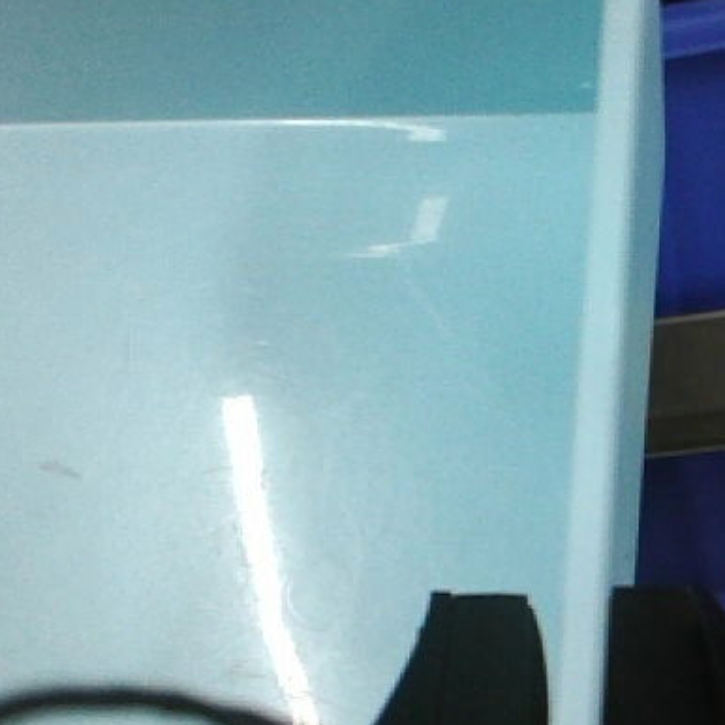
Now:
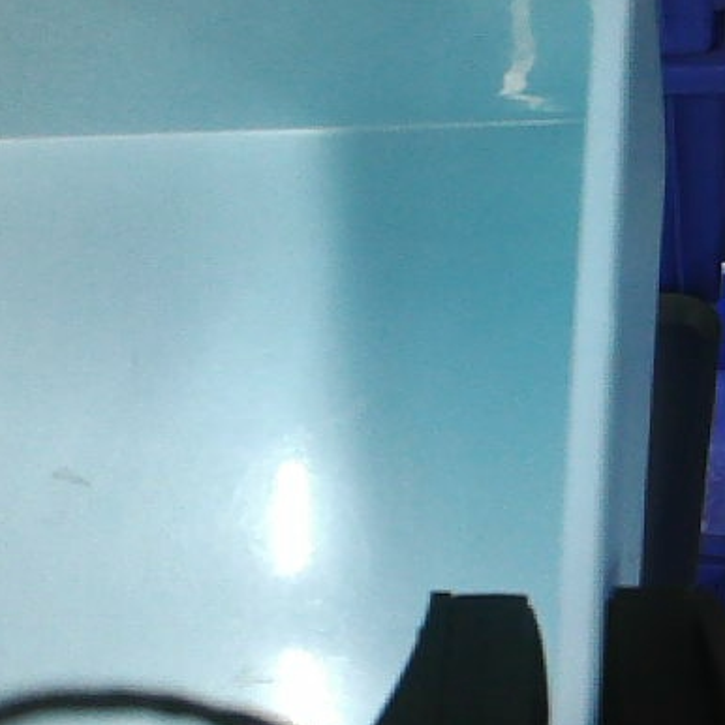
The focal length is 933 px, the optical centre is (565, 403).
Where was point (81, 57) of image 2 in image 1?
[61, 36]
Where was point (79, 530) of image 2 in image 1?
[65, 516]
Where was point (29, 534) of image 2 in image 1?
[14, 520]
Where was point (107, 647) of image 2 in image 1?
[95, 633]
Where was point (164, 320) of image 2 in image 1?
[148, 304]
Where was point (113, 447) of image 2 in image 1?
[98, 433]
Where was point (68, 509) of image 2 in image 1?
[53, 495]
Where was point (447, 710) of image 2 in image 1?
on the gripper
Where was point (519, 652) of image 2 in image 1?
on the gripper
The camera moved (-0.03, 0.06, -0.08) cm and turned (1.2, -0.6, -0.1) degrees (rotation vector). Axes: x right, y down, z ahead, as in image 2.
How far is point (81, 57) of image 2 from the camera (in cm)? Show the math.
Match in image 1: (61, 36)
Lens distortion: small
Without the rotation = (61, 36) rotated by (-1.2, 0.6, 0.1) degrees = (78, 59)
Shift in x = 78 − 81 = -3 px, too small to triangulate
Estimated depth ≈ 22.9 cm
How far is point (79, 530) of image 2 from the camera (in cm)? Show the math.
Match in image 1: (65, 516)
Lens distortion: small
Without the rotation = (65, 516) rotated by (-1.2, 0.6, 0.1) degrees = (76, 534)
Shift in y = 534 − 530 = 4 px, too small to triangulate
Estimated depth ≈ 21.8 cm
